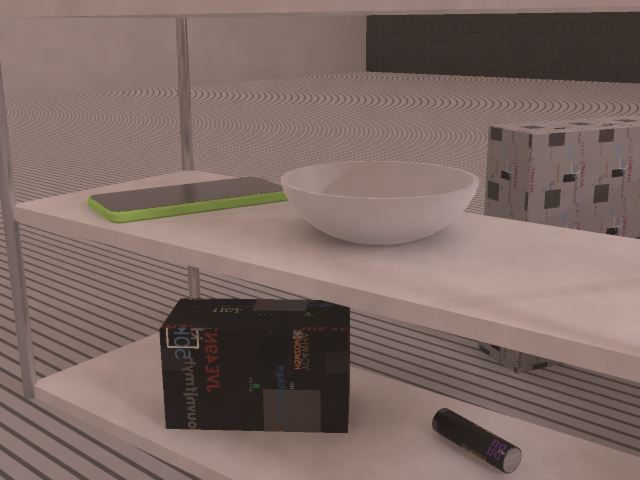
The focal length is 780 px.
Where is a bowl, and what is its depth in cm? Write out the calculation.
Pixel: (379, 212)
Endpoints: (290, 203), (469, 203)
Size in the image = 469 - 290 = 179 px
True size ~ 10.7 cm
Distance = focal length * true size / size in the image = 780 * 10.7 / 179 = 46.6 cm
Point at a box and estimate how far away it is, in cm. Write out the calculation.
Pixel: (256, 365)
Endpoints: (161, 363), (349, 366)
Size in the image = sqrt((349 - 161)**2 + (366 - 363)**2) = 188 px
True size ~ 13.1 cm
Distance = focal length * true size / size in the image = 780 * 13.1 / 188 = 54.4 cm
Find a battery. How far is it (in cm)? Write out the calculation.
Pixel: (477, 440)
Endpoints: (435, 415), (518, 464)
Size in the image = sqrt((518 - 435)**2 + (464 - 415)**2) = 96 px
True size ~ 6.6 cm
Distance = focal length * true size / size in the image = 780 * 6.6 / 96 = 53.6 cm
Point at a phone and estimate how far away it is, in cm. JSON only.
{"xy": [185, 199], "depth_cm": 56.6}
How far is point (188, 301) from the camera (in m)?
0.586
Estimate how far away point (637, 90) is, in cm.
336.0
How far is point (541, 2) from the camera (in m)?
0.309
